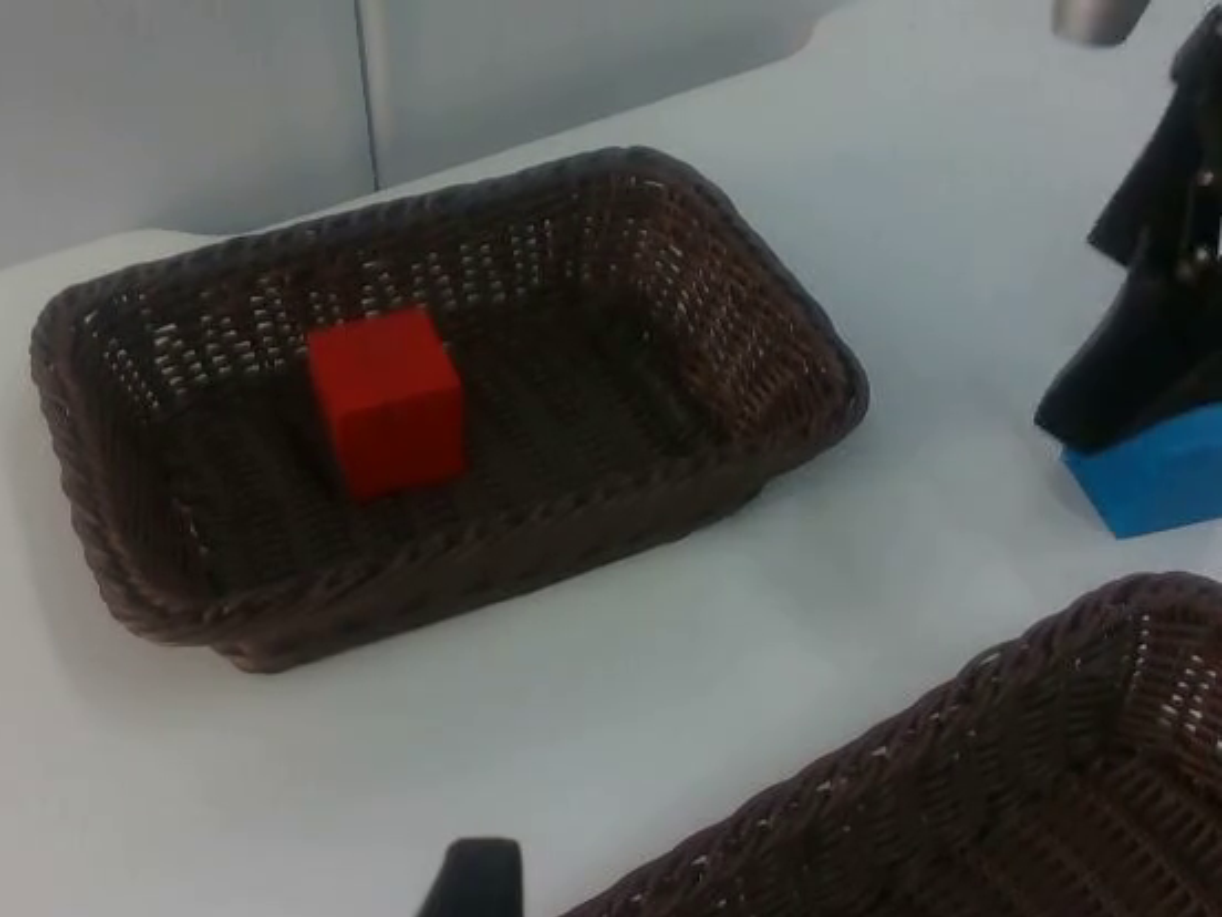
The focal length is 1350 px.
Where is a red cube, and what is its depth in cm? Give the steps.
Location: (384, 375)
Endpoints: (372, 319), (411, 485)
Apparent span = √((411 - 372)² + (485 - 319)²) = 171 px
Physical span ≈ 6.7 cm
Distance = focal length · physical span / apparent span = 1350 · 6.7 / 171 = 52.9 cm
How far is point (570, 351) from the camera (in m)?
0.602
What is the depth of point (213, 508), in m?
0.544
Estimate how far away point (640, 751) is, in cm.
49.2
